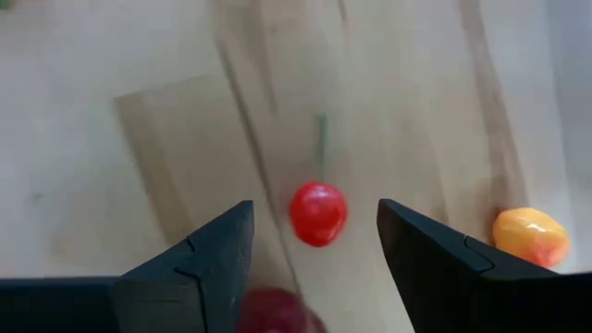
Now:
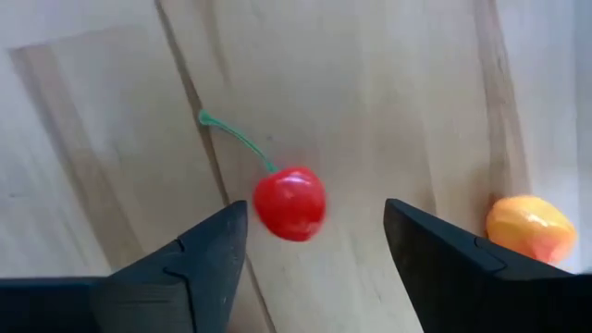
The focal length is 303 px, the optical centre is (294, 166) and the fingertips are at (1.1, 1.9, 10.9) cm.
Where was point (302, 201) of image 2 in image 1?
[324, 212]
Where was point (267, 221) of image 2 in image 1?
[296, 229]
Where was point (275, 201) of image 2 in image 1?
[302, 211]
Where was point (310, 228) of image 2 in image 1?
[332, 235]
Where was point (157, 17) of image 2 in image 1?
[223, 67]
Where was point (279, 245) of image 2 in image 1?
[308, 250]
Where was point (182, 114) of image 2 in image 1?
[239, 142]
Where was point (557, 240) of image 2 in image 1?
[554, 245]
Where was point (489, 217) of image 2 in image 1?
[495, 226]
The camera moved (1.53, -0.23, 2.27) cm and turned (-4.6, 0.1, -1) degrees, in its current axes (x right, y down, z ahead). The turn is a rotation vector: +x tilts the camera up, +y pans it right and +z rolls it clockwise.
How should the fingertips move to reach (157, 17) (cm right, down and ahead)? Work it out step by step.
Match in image 1: (223, 67)
Lens distortion: small
Corrected for the turn = (223, 67) rotated by (4.6, -0.1, 1) degrees = (222, 38)
Parallax in x = 222 - 157 = 65 px
Pixels from centre = 222 - 294 = -72 px
Depth = (focal length * move right - pixels from centre * move ahead) / parallax = (303 * 1.53 - (-72) * 2.27) / 65 = (463.59 - (-163.44)) / 65 = 627.03 / 65 = 9.6 cm
Right of the camera = (x - centre x) * depth / focal length = (157 - 294) * 9.6 / 303 = -4.3 cm
Down from the camera = (y - centre y) * depth / focal length = (17 - 166) * 9.6 / 303 = -4.7 cm
Offset = (right, down, depth) - fingertips = (-4.3, -4.7, 9.6) - (1.1, 1.9, 10.9) = (-5.4, -6.6, -1.3) cm
Would closing now pinch that exact spot? no
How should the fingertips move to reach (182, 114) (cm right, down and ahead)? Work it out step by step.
Match in image 1: (239, 142)
Lens distortion: small
Corrected for the turn = (239, 142) rotated by (4.6, -0.1, 1) degrees = (239, 116)
Parallax in x = 239 - 182 = 57 px
Pixels from centre = 239 - 294 = -55 px
Depth = (focal length * move right - pixels from centre * move ahead) / parallax = (303 * 1.53 - (-55) * 2.27) / 57 = (463.59 - (-124.85)) / 57 = 588.44 / 57 = 10.3 cm
Right of the camera = (x - centre x) * depth / focal length = (182 - 294) * 10.3 / 303 = -3.8 cm
Down from the camera = (y - centre y) * depth / focal length = (114 - 166) * 10.3 / 303 = -1.8 cm
Offset = (right, down, depth) - fingertips = (-3.8, -1.8, 10.3) - (1.1, 1.9, 10.9) = (-4.9, -3.7, -0.6) cm
Would closing now pinch that exact spot? no
